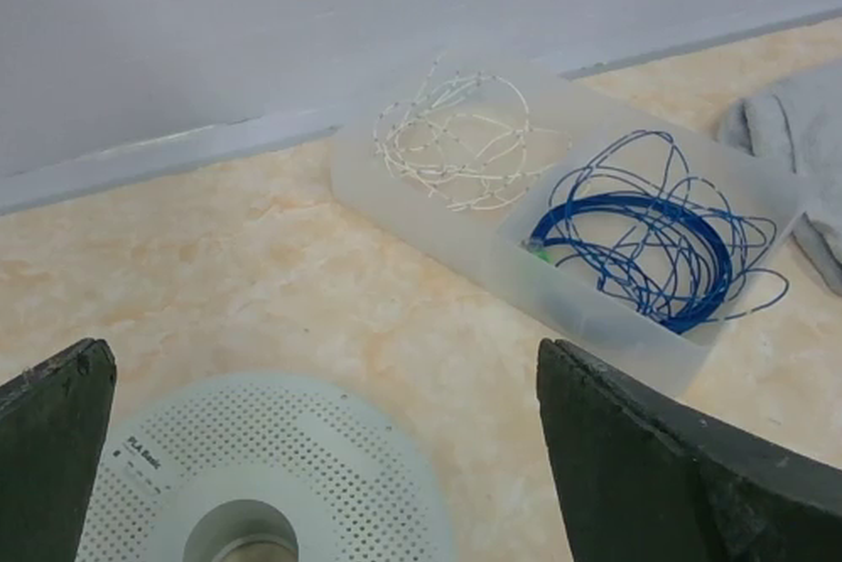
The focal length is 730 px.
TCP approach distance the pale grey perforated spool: 92 millimetres
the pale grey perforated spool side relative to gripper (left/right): left
